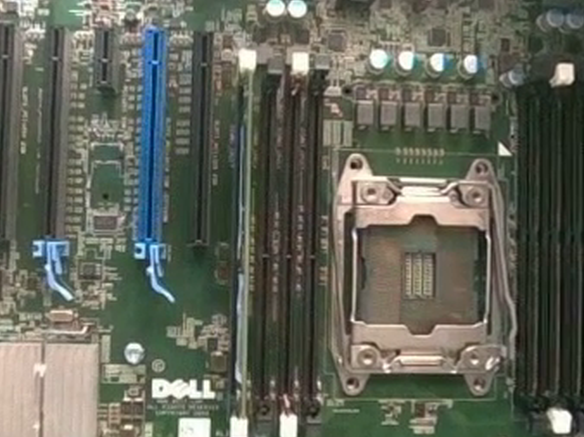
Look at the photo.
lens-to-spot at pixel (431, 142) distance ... 30.5 centimetres
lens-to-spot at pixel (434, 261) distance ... 30.1 centimetres
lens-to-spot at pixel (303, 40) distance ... 30.0 centimetres
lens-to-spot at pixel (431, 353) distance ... 29.7 centimetres
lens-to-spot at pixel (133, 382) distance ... 28.6 centimetres
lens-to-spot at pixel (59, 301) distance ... 28.4 centimetres
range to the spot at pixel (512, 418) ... 30.5 centimetres
